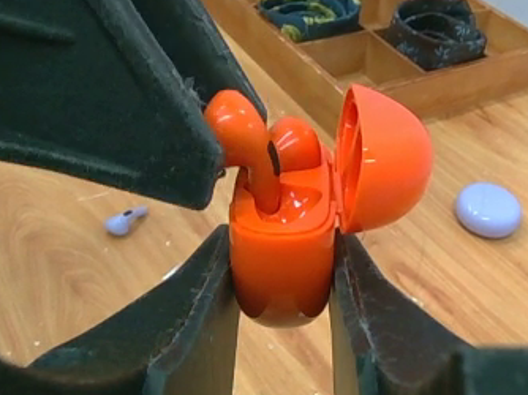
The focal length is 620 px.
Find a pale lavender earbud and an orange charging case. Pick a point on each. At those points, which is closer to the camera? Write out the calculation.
Pale lavender earbud: at (119, 225), depth: about 40.7 cm
Orange charging case: at (358, 188), depth: about 10.7 cm
Depths: 10.7 < 40.7
Closer: orange charging case
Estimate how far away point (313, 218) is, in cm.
11.5
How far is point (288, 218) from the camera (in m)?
0.114
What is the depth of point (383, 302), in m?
0.099
